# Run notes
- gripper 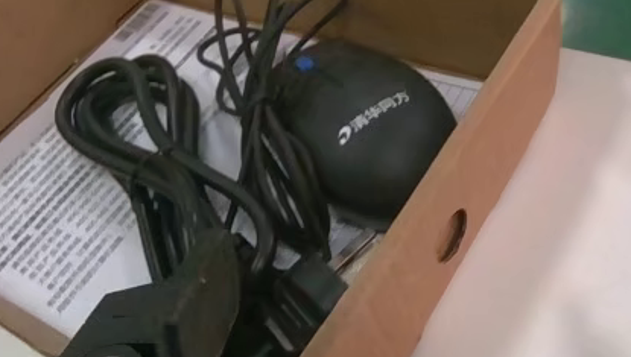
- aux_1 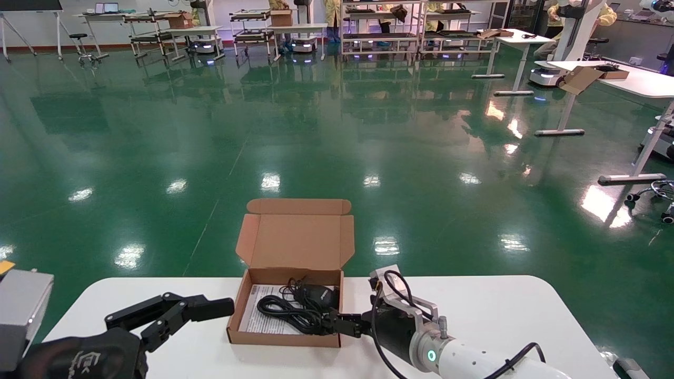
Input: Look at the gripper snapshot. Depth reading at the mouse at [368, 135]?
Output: 23.1 centimeters
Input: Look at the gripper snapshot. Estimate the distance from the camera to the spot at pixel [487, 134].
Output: 20.1 centimeters
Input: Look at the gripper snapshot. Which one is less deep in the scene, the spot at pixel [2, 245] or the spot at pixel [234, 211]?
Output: the spot at pixel [234, 211]
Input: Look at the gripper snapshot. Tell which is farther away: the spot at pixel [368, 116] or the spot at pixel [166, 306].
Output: the spot at pixel [368, 116]
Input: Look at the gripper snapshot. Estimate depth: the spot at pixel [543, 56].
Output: 22.1 centimeters
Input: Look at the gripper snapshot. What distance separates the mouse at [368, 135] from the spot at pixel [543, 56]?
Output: 6.6 centimeters
